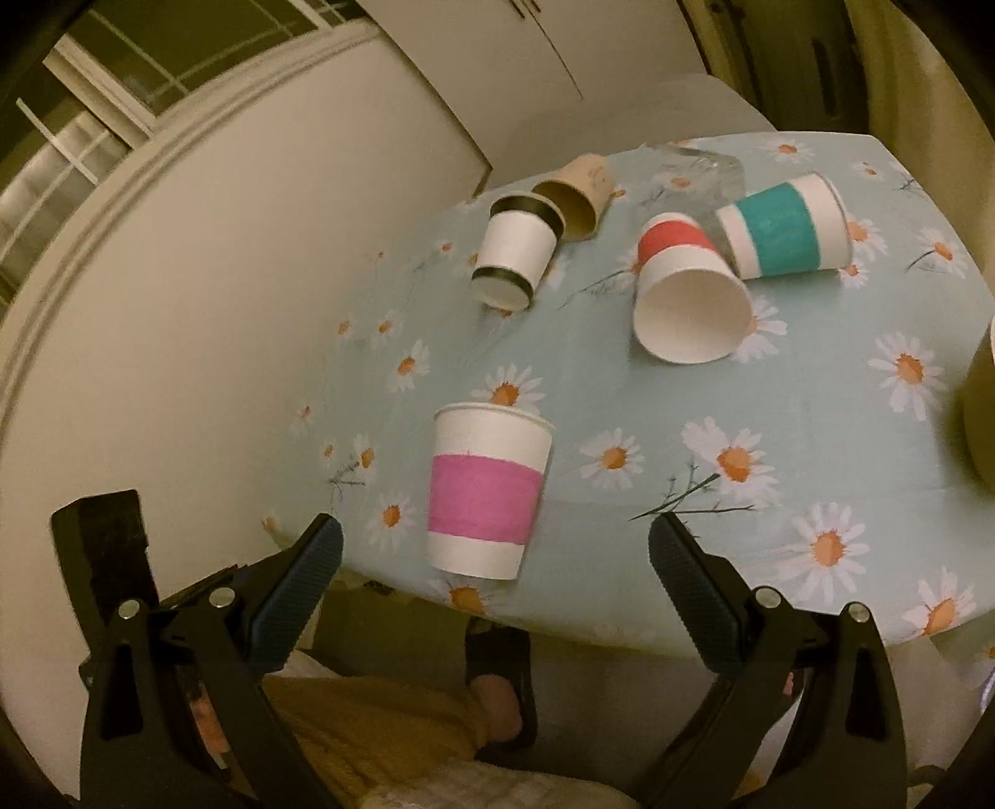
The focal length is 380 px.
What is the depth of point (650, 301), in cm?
19.5
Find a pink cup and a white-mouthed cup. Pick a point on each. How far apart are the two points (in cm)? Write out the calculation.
Pink cup: pixel (492, 450), depth ~ 20.2 cm
White-mouthed cup: pixel (527, 226), depth ~ 29.6 cm
Difference across the image ~ 18.1 cm
Depth difference = 29.6 - 20.2 = 9.4 cm
Total distance = sqrt(difference across the image**2 + depth difference**2) = sqrt(18.1**2 + 9.4**2) = 20.4 cm
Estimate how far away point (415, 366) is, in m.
0.376
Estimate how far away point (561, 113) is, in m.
0.643
